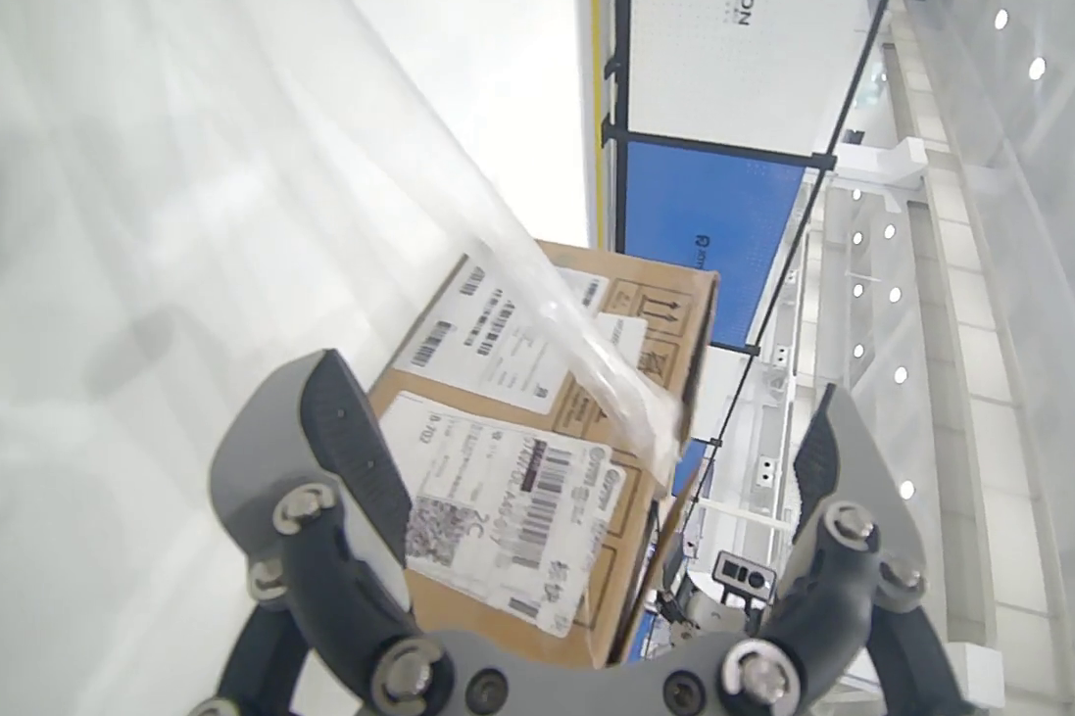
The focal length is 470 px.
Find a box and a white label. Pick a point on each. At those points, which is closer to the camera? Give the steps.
Box: at (654, 308), depth ≈ 27.3 cm
White label: at (514, 508), depth ≈ 19.9 cm
Depths: 19.9 < 27.3
Closer to the camera: white label
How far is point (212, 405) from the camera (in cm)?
17.2
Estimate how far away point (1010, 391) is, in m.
4.585
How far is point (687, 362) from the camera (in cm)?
25.2
